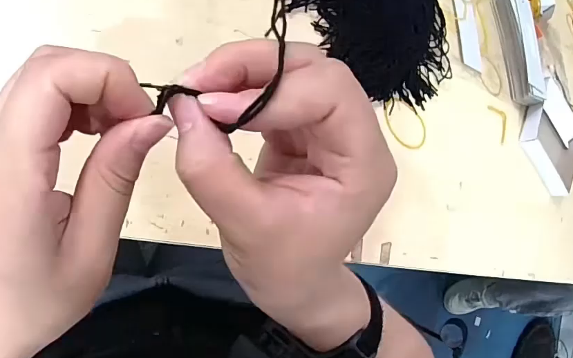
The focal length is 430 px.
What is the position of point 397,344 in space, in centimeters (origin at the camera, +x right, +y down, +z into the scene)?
(8.6, 11.3, 28.3)

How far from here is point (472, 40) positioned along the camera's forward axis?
1.402 ft

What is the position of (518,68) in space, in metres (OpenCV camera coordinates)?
(0.281, -0.131, 0.436)

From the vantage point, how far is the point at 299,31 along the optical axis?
13.02 inches

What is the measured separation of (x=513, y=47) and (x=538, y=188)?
6.44 inches

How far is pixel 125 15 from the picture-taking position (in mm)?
282

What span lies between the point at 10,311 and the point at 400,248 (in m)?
0.30

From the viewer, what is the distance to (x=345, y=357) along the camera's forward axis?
22.9cm

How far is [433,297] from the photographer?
133.2 centimetres

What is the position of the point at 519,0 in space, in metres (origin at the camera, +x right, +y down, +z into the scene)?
(0.303, -0.218, 0.435)

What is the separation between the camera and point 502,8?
1.464 feet

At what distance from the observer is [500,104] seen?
440 millimetres

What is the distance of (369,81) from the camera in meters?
0.35

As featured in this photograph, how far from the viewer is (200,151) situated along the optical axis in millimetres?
133
